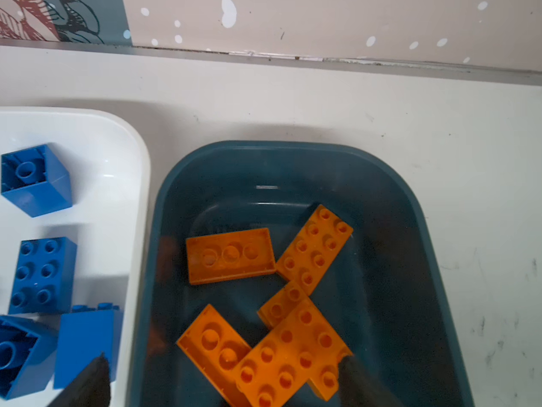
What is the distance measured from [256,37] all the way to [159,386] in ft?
1.085

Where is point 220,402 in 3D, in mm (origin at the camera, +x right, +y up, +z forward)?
(-34, -123, 186)

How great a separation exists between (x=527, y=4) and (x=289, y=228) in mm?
325

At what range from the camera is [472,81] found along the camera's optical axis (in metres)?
0.353

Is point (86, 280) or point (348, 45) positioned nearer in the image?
point (86, 280)

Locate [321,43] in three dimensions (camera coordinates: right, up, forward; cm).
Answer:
(5.5, 17.2, 34.7)

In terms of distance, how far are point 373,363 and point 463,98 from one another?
0.273m

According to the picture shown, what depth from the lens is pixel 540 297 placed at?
26.1 cm

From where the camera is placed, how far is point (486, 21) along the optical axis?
0.343 metres

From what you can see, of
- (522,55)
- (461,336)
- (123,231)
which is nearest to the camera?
(123,231)

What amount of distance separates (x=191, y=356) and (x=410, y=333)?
0.136 m

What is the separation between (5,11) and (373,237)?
1.424 ft

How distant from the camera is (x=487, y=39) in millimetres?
361

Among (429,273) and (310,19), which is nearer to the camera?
(429,273)

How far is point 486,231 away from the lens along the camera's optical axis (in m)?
0.278

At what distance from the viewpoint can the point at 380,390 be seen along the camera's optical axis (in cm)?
8.2

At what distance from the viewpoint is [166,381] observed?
17.1cm

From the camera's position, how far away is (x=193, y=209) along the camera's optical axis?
0.215m

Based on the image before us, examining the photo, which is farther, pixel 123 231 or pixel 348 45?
pixel 348 45

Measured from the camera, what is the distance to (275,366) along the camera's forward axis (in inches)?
6.96

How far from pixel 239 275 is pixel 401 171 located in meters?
0.179

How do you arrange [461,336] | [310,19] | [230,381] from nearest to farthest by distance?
[230,381] → [461,336] → [310,19]

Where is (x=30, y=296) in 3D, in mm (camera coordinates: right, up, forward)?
(-159, -58, 167)
